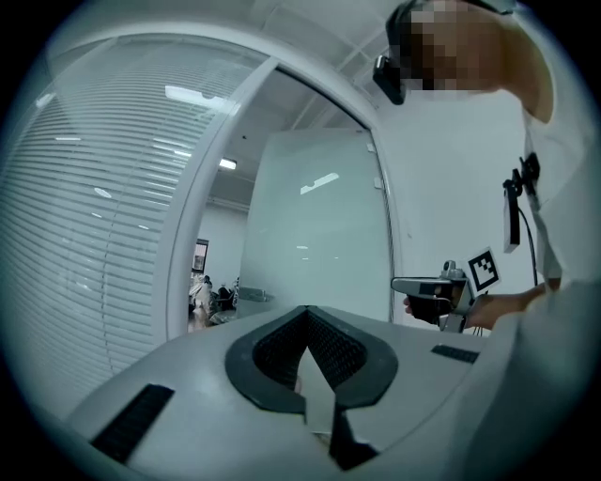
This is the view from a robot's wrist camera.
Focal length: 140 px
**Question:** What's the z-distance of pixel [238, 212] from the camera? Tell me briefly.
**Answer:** I'd say 378.8 cm.

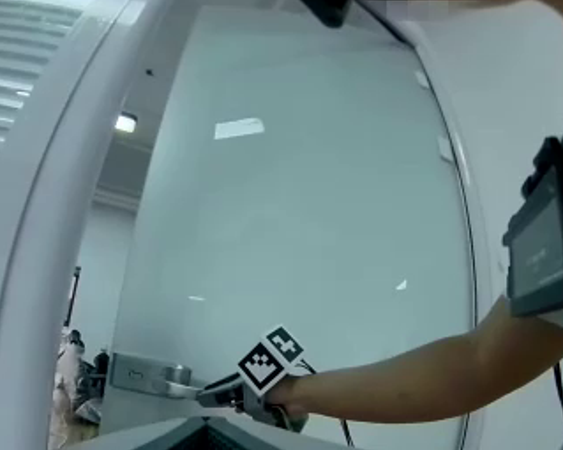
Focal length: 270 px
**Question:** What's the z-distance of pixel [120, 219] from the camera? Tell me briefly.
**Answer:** I'd say 344.3 cm.

